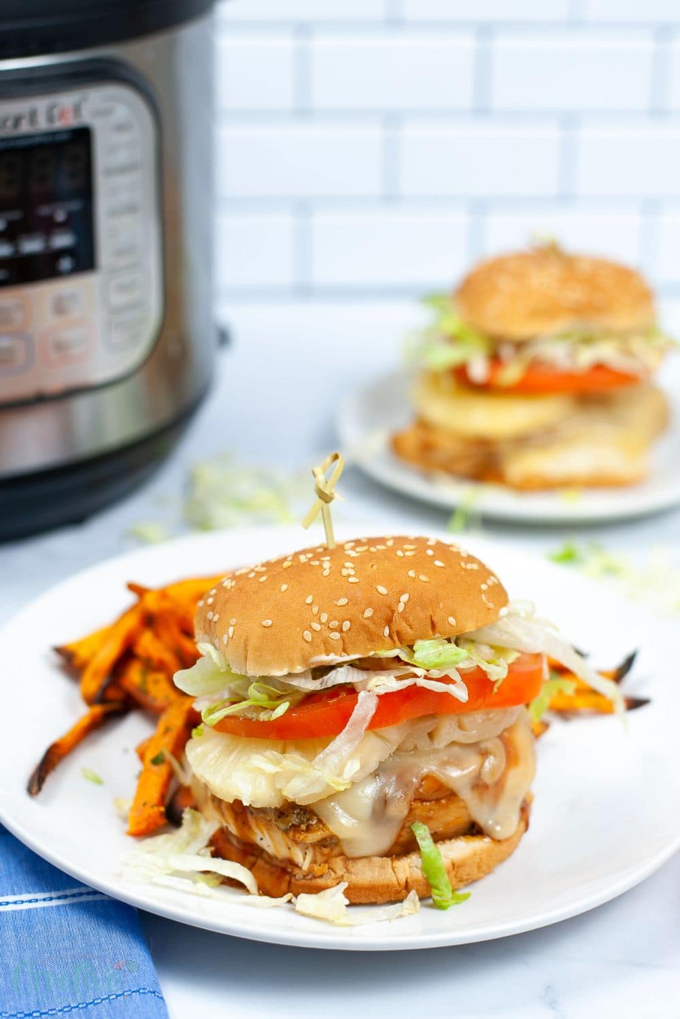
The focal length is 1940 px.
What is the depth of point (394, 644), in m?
0.597
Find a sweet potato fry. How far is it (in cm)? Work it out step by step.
Position in the image: (160, 767)
Edges: (137, 835), (183, 697)
Apparent size = √((183 - 137)² + (835 - 697)²) = 145 px
Real size ≈ 4.8 cm
Depth = focal length · real size / apparent size = 1940 · 4.8 / 145 = 64.2 cm
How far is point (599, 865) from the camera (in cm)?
59.6
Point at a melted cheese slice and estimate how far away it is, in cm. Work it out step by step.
Position in the image: (457, 770)
Edges: (324, 821), (534, 761)
Apparent size = √((534 - 324)² + (821 - 761)²) = 218 px
Real size ≈ 6.9 cm
Depth = focal length · real size / apparent size = 1940 · 6.9 / 218 = 61.4 cm
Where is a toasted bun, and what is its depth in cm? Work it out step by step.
Position in the image: (374, 869)
Edges: (218, 854), (515, 848)
Apparent size = √((515 - 218)² + (854 - 848)²) = 297 px
Real size ≈ 9.1 cm
Depth = focal length · real size / apparent size = 1940 · 9.1 / 297 = 59.4 cm
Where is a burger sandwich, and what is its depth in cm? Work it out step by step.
Position in the image: (368, 718)
Edges: (206, 818), (530, 614)
Apparent size = √((530 - 206)² + (818 - 614)²) = 383 px
Real size ≈ 11.9 cm
Depth = focal length · real size / apparent size = 1940 · 11.9 / 383 = 60.3 cm
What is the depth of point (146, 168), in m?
0.793
